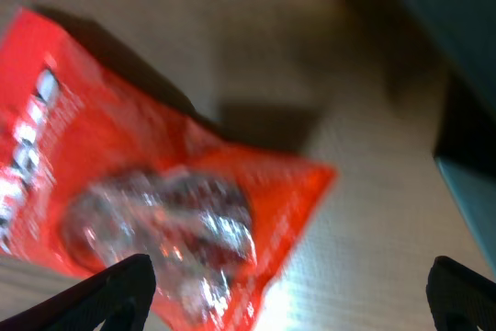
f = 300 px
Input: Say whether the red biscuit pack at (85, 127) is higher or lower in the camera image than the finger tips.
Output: Higher.
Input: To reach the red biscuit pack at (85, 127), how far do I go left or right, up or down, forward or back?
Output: Left 8.9 cm, up 3.0 cm and forward 5.5 cm.
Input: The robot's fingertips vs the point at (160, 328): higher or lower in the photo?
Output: Higher.
